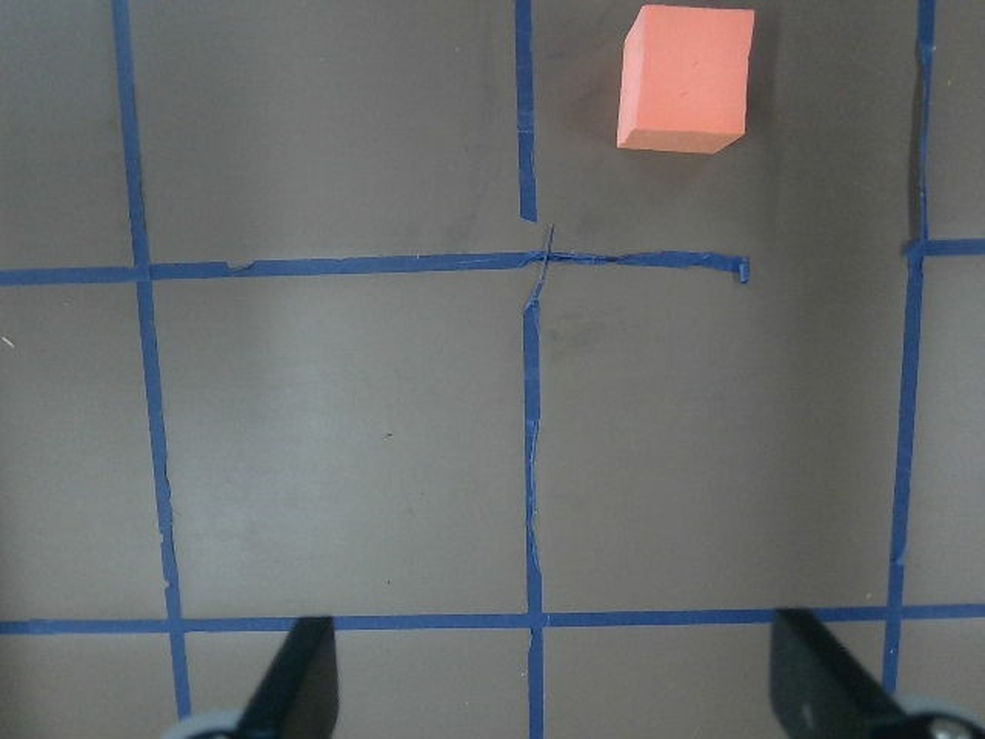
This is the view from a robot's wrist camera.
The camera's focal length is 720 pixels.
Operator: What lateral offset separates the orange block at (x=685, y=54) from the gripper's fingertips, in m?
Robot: Measured sideways from the fingers, the position of the orange block at (x=685, y=54) is 0.085m to the right.
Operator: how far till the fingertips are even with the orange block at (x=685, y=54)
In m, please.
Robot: Only counting the approach direction, the orange block at (x=685, y=54) is forward of the fingertip plane by 0.235m.
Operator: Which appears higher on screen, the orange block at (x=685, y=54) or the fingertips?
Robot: In the picture, the orange block at (x=685, y=54) appears higher than the fingertips.
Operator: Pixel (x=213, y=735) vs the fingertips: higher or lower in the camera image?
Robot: In the camera image, pixel (x=213, y=735) appears lower than the fingertips.
